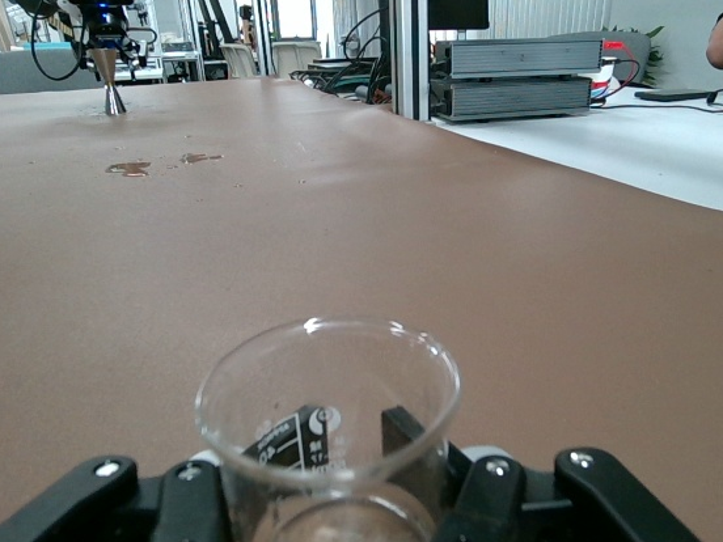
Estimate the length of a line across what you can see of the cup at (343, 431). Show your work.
Actual size: about 5.7 cm
Opposite edges: (201, 431), (445, 431)
Size in pixels = 445 - 201 = 244 px
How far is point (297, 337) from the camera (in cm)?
15.0
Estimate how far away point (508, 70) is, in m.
0.775
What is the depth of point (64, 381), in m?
0.197
